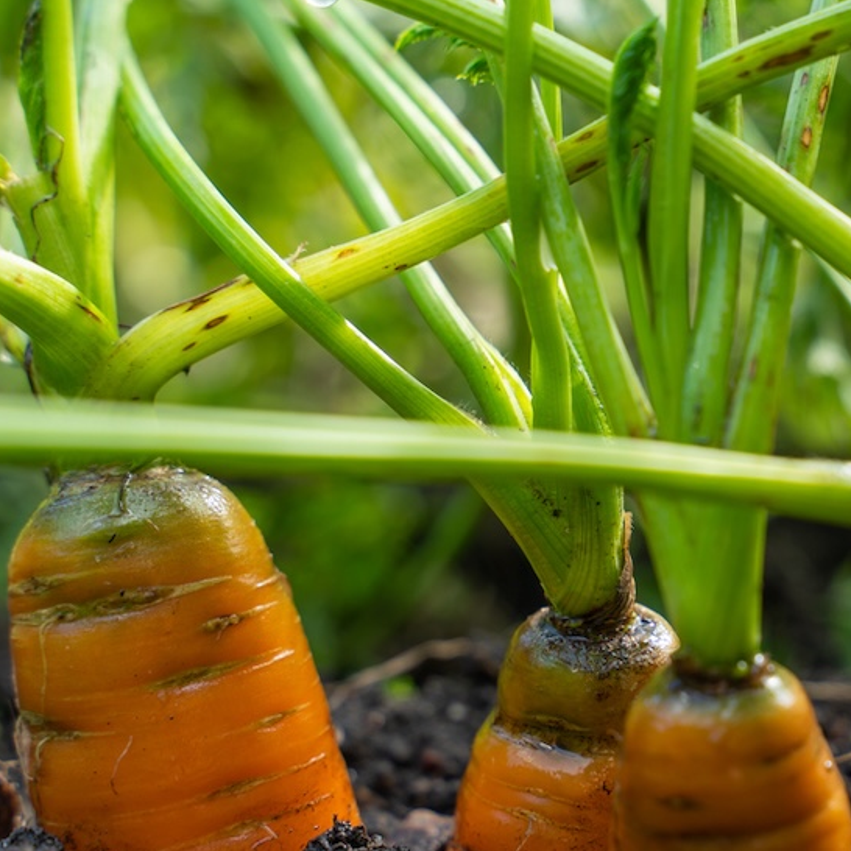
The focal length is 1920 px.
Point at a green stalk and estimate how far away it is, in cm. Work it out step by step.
Location: (385, 377)
Edge pixels: (123, 108), (610, 594)
Apparent size = √((610 - 123)² + (594 - 108)²) = 688 px
Real size ≈ 7.6 cm
Distance from the camera = focal length × real size / apparent size = 1920 × 7.6 / 688 = 21.2 cm
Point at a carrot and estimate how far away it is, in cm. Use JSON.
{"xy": [169, 683], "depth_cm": 21.4}
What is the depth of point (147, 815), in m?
0.21
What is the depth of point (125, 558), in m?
0.21
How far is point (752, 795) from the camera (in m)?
0.18
